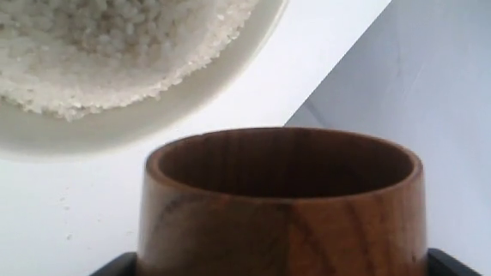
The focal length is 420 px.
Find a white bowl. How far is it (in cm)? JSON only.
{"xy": [31, 135], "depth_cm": 14.3}
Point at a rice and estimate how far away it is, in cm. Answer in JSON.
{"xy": [79, 57], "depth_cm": 13.8}
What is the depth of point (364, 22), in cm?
37.8
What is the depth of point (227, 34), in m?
0.170
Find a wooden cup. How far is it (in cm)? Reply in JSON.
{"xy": [281, 266], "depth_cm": 7.7}
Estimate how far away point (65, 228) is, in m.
0.325
